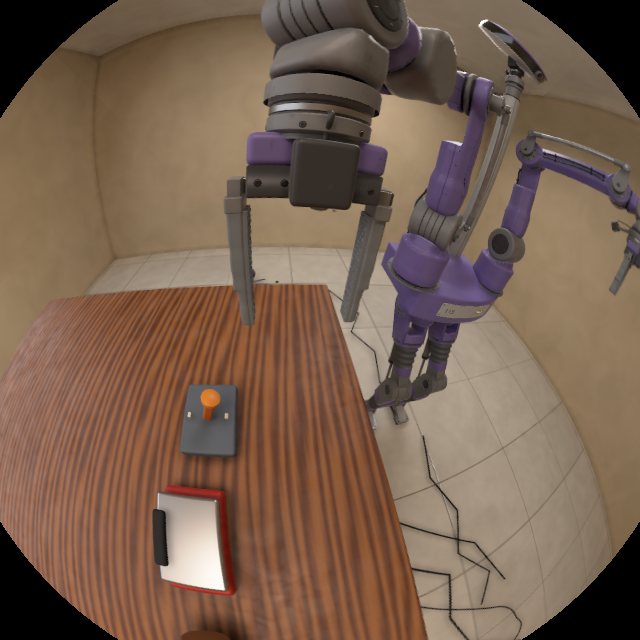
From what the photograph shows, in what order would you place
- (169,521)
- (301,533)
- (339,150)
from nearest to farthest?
(339,150) < (169,521) < (301,533)

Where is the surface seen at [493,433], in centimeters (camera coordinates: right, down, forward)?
(116.8, 76.4, 108.6)

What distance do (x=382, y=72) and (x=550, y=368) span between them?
110.63 inches

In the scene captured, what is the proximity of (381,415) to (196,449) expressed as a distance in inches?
43.32

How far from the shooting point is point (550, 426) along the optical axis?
1067mm

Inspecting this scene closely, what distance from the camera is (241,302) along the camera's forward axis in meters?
0.175

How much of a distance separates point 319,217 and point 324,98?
259.1cm

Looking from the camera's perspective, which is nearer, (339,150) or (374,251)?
(339,150)

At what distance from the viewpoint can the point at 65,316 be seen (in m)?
0.446

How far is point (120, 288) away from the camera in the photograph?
171.7 centimetres

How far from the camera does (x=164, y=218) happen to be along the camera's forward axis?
79.69 inches

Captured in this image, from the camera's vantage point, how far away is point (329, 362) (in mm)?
496

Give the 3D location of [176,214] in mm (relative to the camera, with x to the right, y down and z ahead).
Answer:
(-1630, -1198, 2039)

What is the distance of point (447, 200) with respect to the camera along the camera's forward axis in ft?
1.302

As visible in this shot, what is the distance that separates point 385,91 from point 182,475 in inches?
22.50

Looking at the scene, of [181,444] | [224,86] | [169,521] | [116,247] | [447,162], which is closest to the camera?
[169,521]

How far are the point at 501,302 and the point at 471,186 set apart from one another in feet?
5.383

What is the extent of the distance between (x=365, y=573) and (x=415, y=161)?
3097mm

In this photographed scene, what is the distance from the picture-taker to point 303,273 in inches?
86.73

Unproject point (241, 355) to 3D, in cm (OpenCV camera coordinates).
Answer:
(-17.3, 7.8, 47.8)

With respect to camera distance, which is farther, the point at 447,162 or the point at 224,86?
the point at 224,86

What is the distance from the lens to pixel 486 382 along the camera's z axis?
55.66 inches

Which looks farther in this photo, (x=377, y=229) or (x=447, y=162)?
(x=447, y=162)
